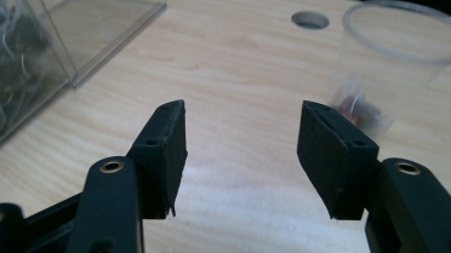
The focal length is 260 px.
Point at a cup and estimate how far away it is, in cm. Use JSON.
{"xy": [404, 41], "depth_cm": 17.8}
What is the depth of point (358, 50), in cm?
15.7
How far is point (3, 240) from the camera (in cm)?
5.2
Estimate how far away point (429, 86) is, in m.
0.262
